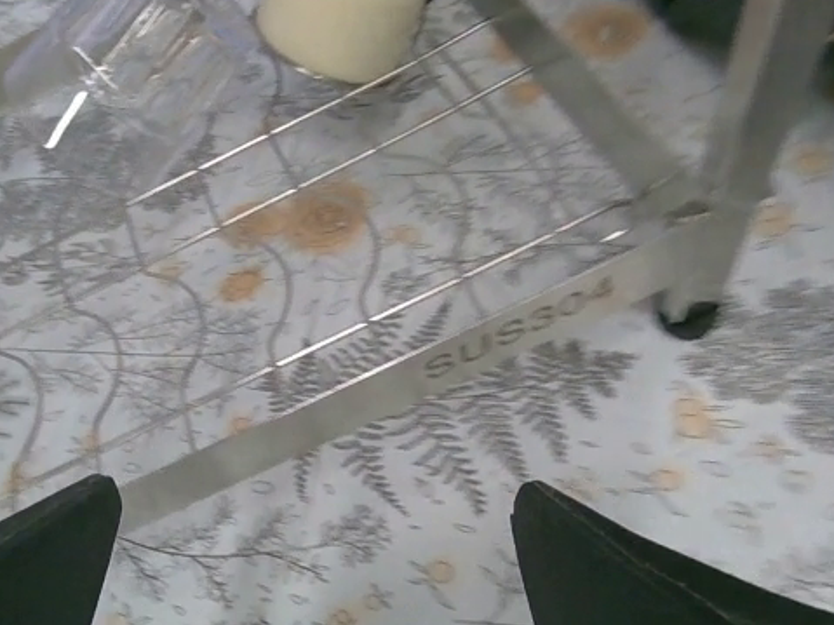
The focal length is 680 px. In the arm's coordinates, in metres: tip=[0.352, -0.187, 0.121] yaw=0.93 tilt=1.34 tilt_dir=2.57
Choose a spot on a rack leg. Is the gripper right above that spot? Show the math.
Rack leg: pixel (786, 26)
Where the gripper would land: (399, 599)
Error right in the image ≈ 0.117 m
Error up in the image ≈ 0.099 m
Image right, in the arm's axes = (cos(yaw), sin(yaw)) = (cos(0.93), sin(0.93)) = (0.598, 0.802)
Image up, in the arm's axes = (-sin(yaw), cos(yaw)) = (-0.802, 0.598)
Move = error right · image right + error up · image up = 0.117 · (0.598, 0.802) + 0.099 · (-0.802, 0.598) = (-0.009, 0.153) m
Target = tip + move = (0.352, -0.187) + (-0.009, 0.153) = (0.343, -0.034) m
Length of the move = √((-0.009)² + 0.153²) = 0.153 m
Lined up (within 0.02 m)? 0.153 ≥ 0.02, so no
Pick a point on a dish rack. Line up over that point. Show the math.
Dish rack: pixel (295, 201)
Where the gripper would land: (399, 599)
Error right in the image ≈ -0.044 m
Error up in the image ≈ 0.207 m
Image right, in the arm's axes = (cos(yaw), sin(yaw)) = (cos(0.93), sin(0.93)) = (0.598, 0.802)
Image up, in the arm's axes = (-sin(yaw), cos(yaw)) = (-0.802, 0.598)
Move = error right · image right + error up · image up = -0.044 · (0.598, 0.802) + 0.207 · (-0.802, 0.598) = (-0.192, 0.088) m
Target = tip + move = (0.352, -0.187) + (-0.192, 0.088) = (0.160, -0.099) m
Length of the move = √((-0.192)² + 0.088²) = 0.211 m
Lined up before moving (within 0.02 m)? 0.211 ≥ 0.02, so no
